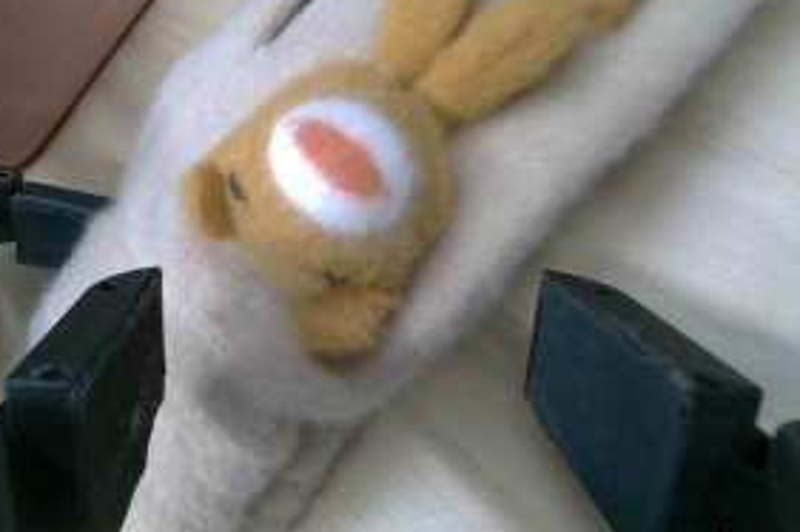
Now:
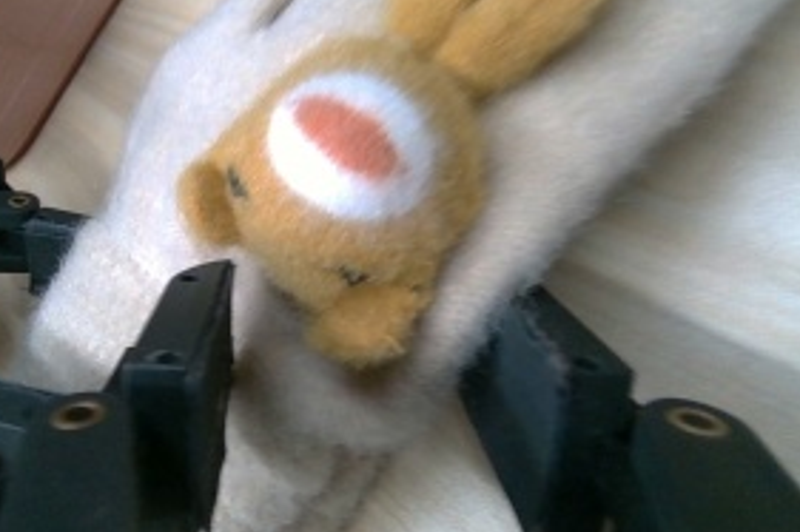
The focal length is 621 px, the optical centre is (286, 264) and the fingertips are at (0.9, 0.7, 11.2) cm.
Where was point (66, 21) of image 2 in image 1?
[91, 23]
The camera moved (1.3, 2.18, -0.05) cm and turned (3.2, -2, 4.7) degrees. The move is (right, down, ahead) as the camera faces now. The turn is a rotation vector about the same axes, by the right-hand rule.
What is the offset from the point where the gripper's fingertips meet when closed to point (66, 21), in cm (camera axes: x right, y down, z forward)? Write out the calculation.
Same point in image 1: (91, 23)
Lens distortion: small
Without the rotation = (91, 23) rotated by (-3.2, 2, -4.7) degrees = (101, 80)
Parallax in y = 80 - 21 = 59 px
Pixels from centre = 80 - 264 = -184 px
Depth = (focal length * move down - pixels from centre * move ahead) / parallax = (621 * 2.18 - (-184) * (-0.05)) / 59 = (1353.78 - 9.2) / 59 = 1344.58 / 59 = 22.8 cm
Right of the camera = (x - centre x) * depth / focal length = (66 - 286) * 22.8 / 621 = -8.1 cm
Down from the camera = (y - centre y) * depth / focal length = (21 - 264) * 22.8 / 621 = -8.9 cm
Offset = (right, down, depth) - fingertips = (-8.1, -8.9, 22.8) - (0.9, 0.7, 11.2) = (-9.0, -9.6, 11.6) cm
Between the fingers? no
